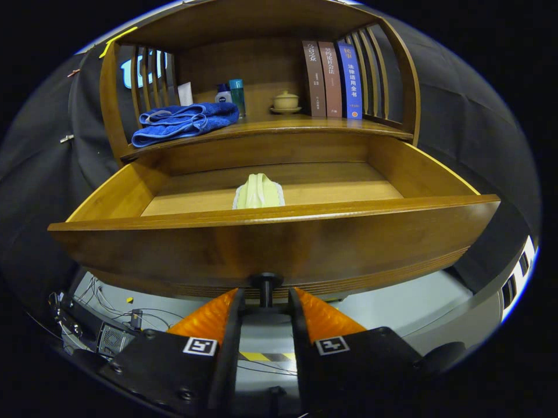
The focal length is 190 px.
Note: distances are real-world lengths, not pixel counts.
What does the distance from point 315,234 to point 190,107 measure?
332 millimetres

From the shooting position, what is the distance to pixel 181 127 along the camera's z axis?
258 millimetres

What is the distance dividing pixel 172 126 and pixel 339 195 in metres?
0.31

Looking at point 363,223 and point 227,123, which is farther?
point 227,123

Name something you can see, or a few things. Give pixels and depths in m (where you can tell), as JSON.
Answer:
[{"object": "blue towel", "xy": [183, 121], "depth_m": 0.266}, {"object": "teal bottle", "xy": [237, 96], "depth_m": 0.423}, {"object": "dark knob", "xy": [266, 285], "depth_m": 0.121}, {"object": "drawer", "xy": [272, 247], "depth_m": 0.111}, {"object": "cabinet", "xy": [403, 87]}, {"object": "small lidded pot", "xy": [286, 101], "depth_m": 0.422}]

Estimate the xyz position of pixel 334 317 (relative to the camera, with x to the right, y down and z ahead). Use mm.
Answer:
(33, 70, 88)

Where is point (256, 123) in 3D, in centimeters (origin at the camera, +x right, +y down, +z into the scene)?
(-4.0, -18.0, 31.6)

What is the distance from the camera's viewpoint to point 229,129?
0.28 meters

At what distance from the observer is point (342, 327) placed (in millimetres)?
77

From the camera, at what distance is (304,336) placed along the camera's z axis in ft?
0.23

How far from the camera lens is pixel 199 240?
0.11 metres

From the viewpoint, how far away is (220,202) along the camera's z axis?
298 mm

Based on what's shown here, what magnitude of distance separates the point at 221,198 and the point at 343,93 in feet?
1.28

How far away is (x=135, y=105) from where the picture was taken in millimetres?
254

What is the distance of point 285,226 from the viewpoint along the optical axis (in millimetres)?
102

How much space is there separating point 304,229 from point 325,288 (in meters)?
0.07

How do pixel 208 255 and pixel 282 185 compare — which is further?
pixel 282 185

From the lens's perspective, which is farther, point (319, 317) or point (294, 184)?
point (294, 184)
